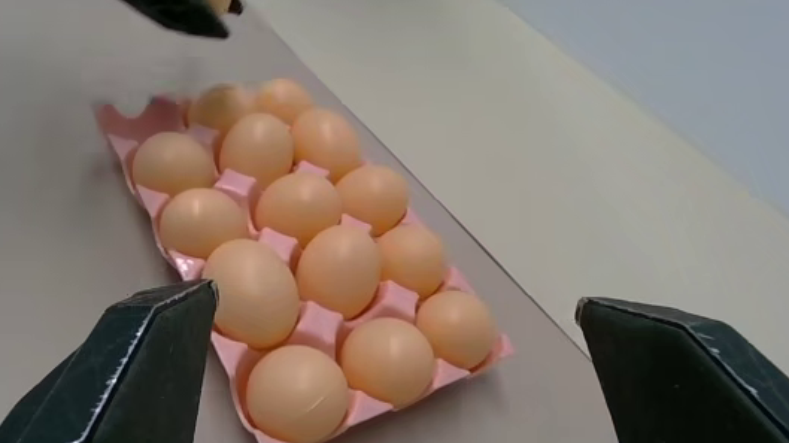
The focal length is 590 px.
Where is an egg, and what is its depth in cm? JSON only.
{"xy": [258, 305], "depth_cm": 23.4}
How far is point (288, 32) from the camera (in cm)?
52.6
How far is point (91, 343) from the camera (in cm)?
6.7
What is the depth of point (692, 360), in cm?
7.0
